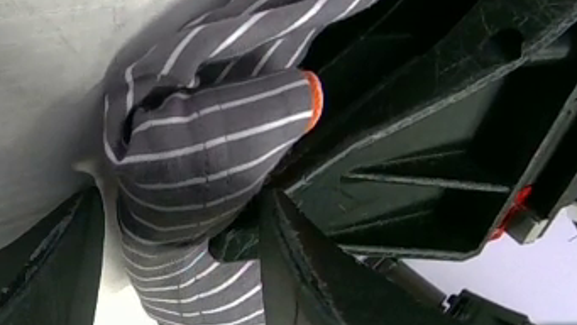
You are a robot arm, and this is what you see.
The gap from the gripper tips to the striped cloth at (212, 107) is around 0.03 metres.
